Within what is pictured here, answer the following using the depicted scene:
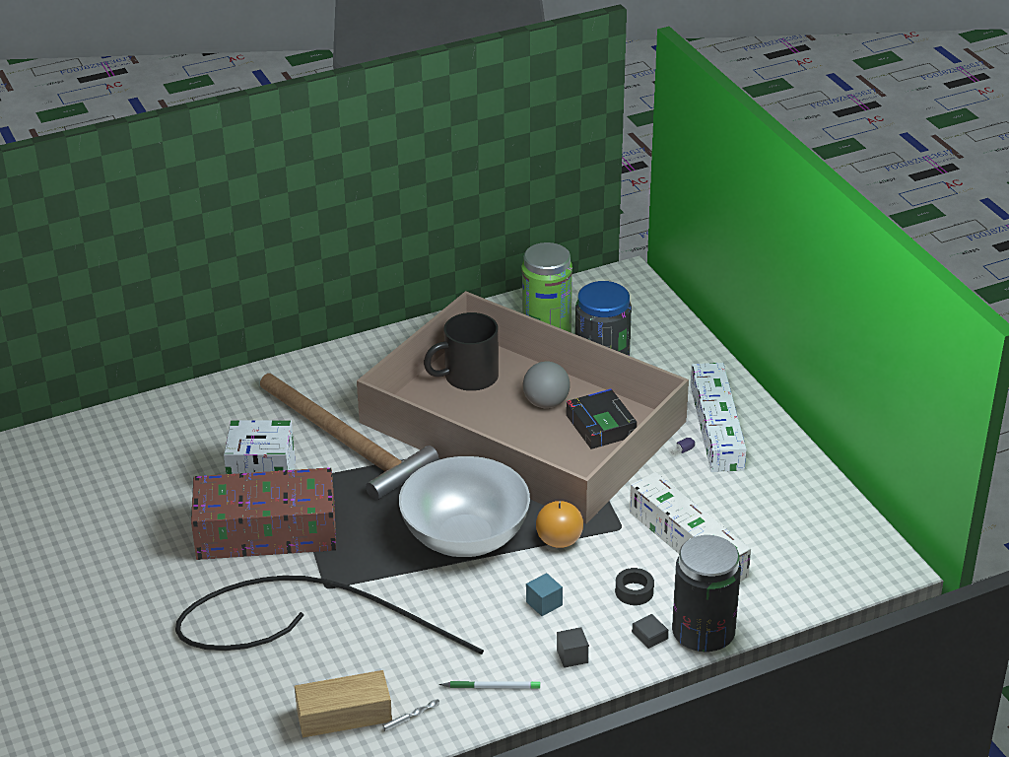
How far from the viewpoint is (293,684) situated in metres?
2.374

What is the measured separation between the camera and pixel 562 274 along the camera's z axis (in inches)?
111.13

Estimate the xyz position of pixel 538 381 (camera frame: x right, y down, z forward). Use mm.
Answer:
(47, 5, 2744)

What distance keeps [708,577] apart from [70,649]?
0.790 meters

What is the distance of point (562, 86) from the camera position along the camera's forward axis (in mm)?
2961

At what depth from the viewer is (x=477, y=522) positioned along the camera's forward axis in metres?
2.594

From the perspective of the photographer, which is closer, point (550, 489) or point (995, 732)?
point (550, 489)

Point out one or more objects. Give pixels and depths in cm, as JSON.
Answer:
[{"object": "jar", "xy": [548, 285], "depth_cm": 282.1}]

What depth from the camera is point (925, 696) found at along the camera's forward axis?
2.401 meters

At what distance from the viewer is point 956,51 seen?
194.22 inches

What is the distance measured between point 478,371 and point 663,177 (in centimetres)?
44.9

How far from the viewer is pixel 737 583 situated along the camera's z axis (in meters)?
2.359

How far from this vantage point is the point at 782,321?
9.060 feet

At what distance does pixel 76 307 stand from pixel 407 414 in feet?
1.690

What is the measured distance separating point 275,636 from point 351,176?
0.770 meters

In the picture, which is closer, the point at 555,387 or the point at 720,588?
the point at 720,588

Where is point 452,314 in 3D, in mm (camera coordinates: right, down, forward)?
(-76, -93, 2874)
